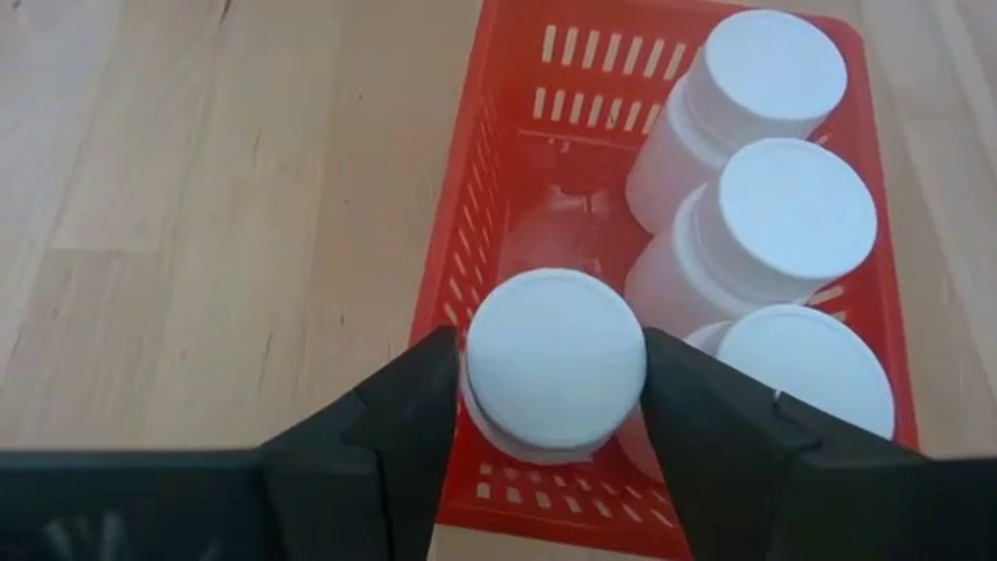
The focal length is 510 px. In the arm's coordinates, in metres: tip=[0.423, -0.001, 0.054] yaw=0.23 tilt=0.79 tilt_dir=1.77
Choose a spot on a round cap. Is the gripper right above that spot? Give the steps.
Round cap: pixel (555, 335)
Where the gripper would land: (546, 365)
Gap right in the picture ≈ -0.001 m
Gap up in the picture ≈ 0.002 m
Picture right, in the arm's axes = (cos(yaw), sin(yaw)) = (cos(0.23), sin(0.23)) = (0.974, 0.228)
Picture up, in the arm's axes = (-sin(yaw), cos(yaw)) = (-0.228, 0.974)
Move = gap right · picture right + gap up · picture up = -0.001 · (0.974, 0.228) + 0.002 · (-0.228, 0.974) = (-0.001, 0.002) m
Target = tip + move = (0.423, -0.001) + (-0.001, 0.002) = (0.422, 0.001) m
Distance to move = √((-0.001)² + 0.002²) = 0.002 m
Lined up (within 0.02 m)? 0.002 < 0.02, so yes
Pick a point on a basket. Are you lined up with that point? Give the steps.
Basket: pixel (580, 61)
Where the gripper would land: (546, 365)
Gap right in the picture ≈ 0.018 m
Gap up in the picture ≈ 0.110 m
Picture right, in the arm's axes = (cos(yaw), sin(yaw)) = (cos(0.23), sin(0.23)) = (0.974, 0.228)
Picture up, in the arm's axes = (-sin(yaw), cos(yaw)) = (-0.228, 0.974)
Move = gap right · picture right + gap up · picture up = 0.018 · (0.974, 0.228) + 0.110 · (-0.228, 0.974) = (-0.008, 0.111) m
Target = tip + move = (0.423, -0.001) + (-0.008, 0.111) = (0.415, 0.110) m
Distance to move = √((-0.008)² + 0.111²) = 0.111 m
Lined up (within 0.02 m)? 0.111 ≥ 0.02, so no
